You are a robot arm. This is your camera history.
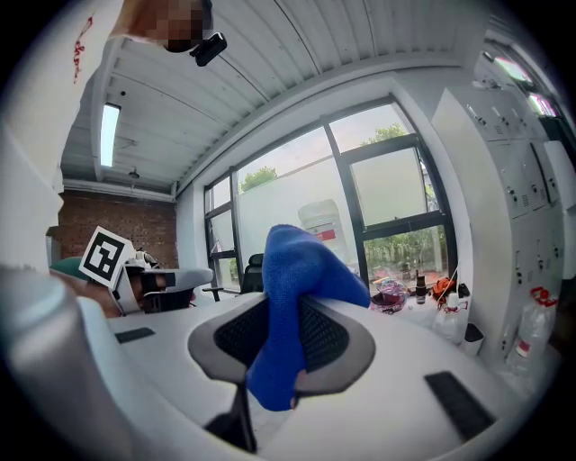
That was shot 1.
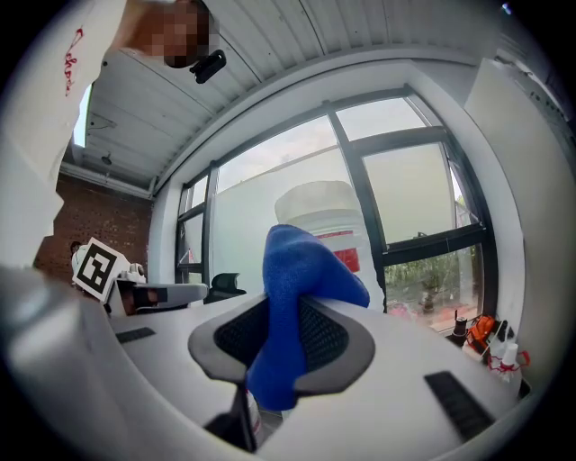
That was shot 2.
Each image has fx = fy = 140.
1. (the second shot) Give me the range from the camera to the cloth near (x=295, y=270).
Roughly 0.10 meters from the viewpoint.
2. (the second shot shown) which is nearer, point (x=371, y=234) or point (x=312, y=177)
Point (x=371, y=234) is closest.
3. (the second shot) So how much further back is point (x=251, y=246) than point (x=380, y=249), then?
by 0.54 meters
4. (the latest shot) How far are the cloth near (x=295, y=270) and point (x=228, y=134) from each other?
Straight line: 1.84 meters.
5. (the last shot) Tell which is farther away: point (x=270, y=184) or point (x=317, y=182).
I'd go with point (x=270, y=184).
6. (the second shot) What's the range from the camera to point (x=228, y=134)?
Roughly 1.36 meters from the viewpoint.
